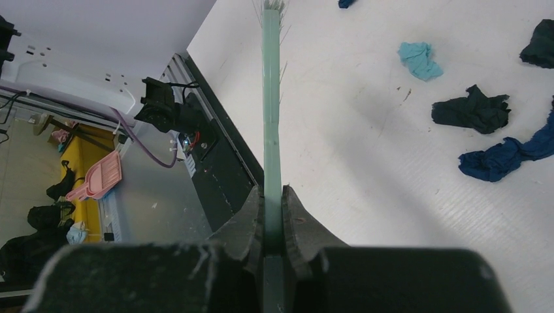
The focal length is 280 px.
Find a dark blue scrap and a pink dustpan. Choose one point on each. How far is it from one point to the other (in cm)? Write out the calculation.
Dark blue scrap: pixel (487, 165), depth ≈ 27.6 cm
Pink dustpan: pixel (102, 177), depth ≈ 90.8 cm
Gap in the image plane ≈ 77.6 cm
Depth gap = 90.8 − 27.6 = 63.2 cm
Total distance = √(gap in the image plane² + depth gap²) = √(77.6² + 63.2²) = 100.1 cm
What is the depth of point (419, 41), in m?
0.365
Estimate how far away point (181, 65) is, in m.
0.794
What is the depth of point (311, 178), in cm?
42.6
